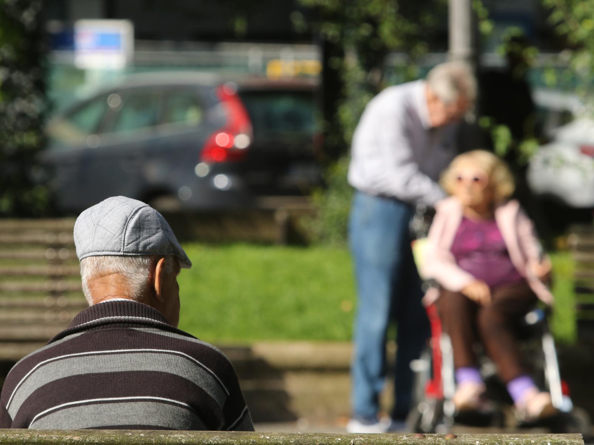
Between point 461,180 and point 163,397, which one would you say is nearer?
point 163,397

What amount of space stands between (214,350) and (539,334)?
5668 mm

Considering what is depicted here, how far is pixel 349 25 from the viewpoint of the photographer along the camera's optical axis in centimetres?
1834

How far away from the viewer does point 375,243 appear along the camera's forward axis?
10796mm

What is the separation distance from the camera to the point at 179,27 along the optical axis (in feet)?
181

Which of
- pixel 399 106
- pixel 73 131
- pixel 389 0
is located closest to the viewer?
pixel 399 106

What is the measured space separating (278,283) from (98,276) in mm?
10158

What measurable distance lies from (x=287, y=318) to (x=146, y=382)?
881 centimetres

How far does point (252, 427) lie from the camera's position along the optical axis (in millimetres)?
5151

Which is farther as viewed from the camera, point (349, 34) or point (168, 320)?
point (349, 34)

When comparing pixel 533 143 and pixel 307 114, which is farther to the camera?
pixel 307 114

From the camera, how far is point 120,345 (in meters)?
4.77

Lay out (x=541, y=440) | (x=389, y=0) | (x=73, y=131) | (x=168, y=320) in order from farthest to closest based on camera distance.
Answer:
(x=73, y=131) → (x=389, y=0) → (x=168, y=320) → (x=541, y=440)

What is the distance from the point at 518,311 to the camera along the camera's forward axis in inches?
410

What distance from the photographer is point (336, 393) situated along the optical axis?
11.6m

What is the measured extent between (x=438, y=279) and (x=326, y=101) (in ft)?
29.7

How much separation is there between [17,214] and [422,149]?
21.5 ft

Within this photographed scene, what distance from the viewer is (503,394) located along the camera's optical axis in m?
10.8

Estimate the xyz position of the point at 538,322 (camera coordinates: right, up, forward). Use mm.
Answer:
(1212, -505, 10369)

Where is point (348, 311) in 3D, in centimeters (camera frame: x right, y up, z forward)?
(35, -60, 1389)

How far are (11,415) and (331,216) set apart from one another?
13470mm

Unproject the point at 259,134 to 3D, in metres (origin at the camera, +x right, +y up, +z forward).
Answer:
(-0.37, 0.86, 20.09)

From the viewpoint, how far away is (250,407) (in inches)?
448
